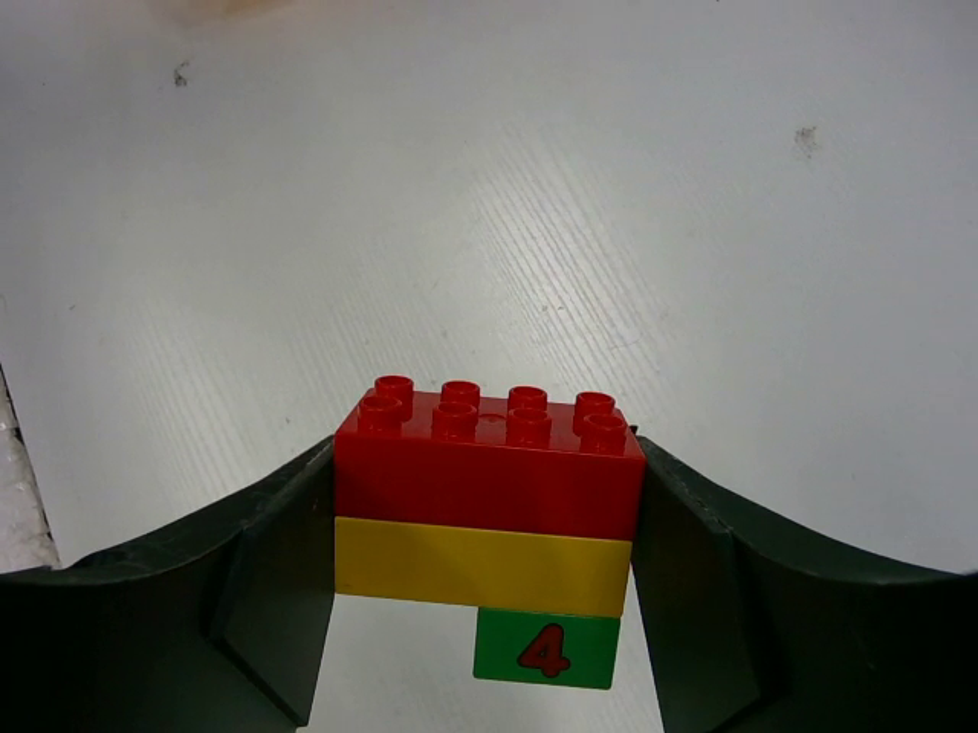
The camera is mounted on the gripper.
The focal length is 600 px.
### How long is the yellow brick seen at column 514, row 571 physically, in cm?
Approx. 6.1 centimeters

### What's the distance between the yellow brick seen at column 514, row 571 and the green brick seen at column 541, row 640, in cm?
Approx. 1.7 centimeters

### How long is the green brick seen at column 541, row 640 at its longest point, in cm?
Approx. 3.0 centimeters

